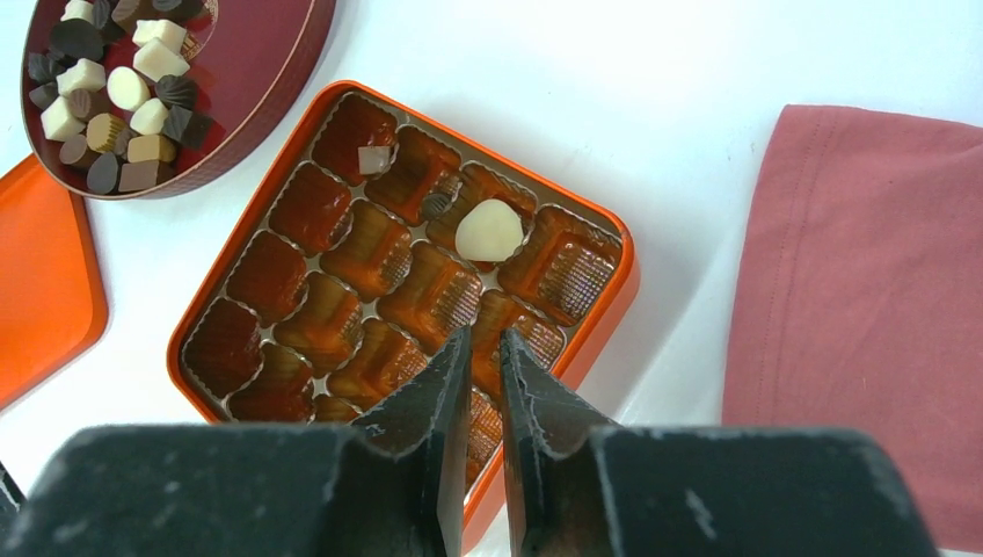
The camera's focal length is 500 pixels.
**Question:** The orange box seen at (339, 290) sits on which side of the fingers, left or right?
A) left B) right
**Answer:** A)

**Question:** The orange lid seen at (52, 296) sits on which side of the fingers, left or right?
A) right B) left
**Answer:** B)

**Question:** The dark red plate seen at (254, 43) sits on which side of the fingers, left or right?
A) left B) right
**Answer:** A)

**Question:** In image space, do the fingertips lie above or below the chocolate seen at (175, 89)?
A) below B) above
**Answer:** A)

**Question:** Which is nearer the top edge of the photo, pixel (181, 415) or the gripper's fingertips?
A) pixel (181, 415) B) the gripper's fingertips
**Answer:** B)

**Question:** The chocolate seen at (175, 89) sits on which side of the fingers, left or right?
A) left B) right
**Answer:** A)

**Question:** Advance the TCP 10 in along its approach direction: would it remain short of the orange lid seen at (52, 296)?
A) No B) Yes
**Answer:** A)

